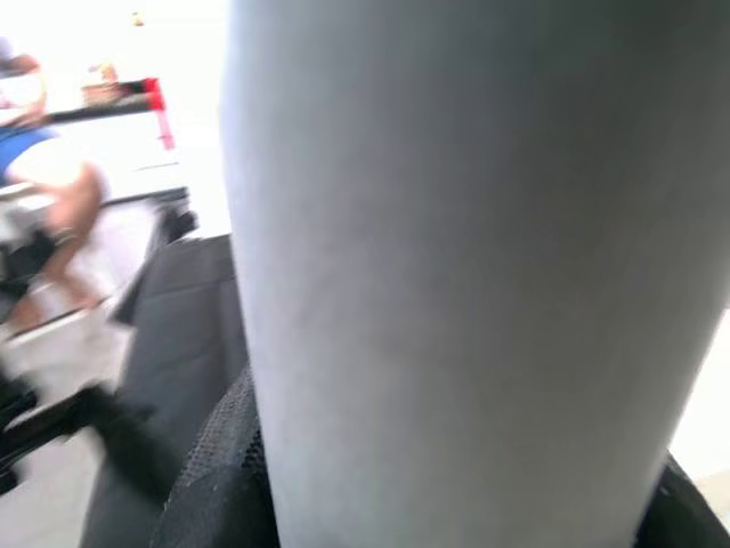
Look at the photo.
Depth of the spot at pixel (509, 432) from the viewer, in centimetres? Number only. 5.4
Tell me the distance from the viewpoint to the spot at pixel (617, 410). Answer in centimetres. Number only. 5.5
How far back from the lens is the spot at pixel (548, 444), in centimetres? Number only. 5.5
